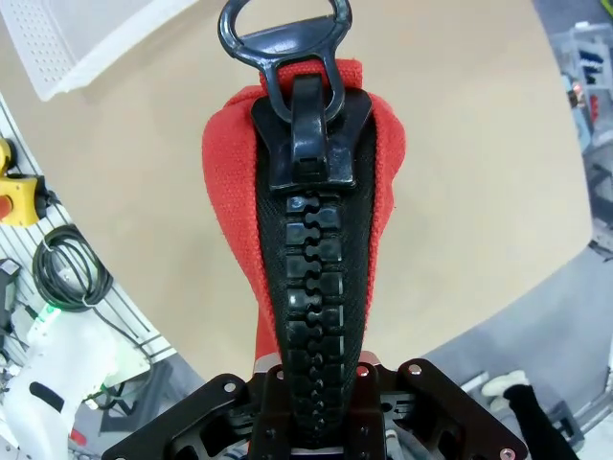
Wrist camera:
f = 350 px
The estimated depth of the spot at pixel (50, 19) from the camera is 0.25 meters.
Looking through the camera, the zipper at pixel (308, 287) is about 0.07 meters away.
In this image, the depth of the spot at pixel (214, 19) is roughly 0.28 meters.
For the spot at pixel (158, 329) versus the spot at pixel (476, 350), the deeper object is the spot at pixel (476, 350).
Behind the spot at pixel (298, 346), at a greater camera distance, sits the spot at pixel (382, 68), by 0.23 meters.
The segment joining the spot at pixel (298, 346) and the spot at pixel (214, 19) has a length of 0.32 meters.
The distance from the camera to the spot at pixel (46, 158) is 0.31 meters.
